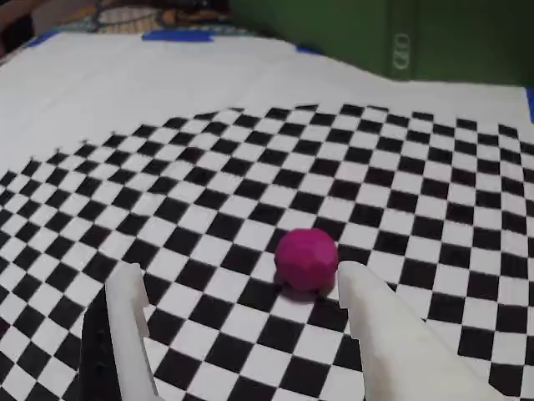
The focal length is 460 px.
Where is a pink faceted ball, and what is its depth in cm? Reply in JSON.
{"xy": [306, 252], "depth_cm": 22.7}
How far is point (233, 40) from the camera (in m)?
0.52
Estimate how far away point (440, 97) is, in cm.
41.2
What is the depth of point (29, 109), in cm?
42.3
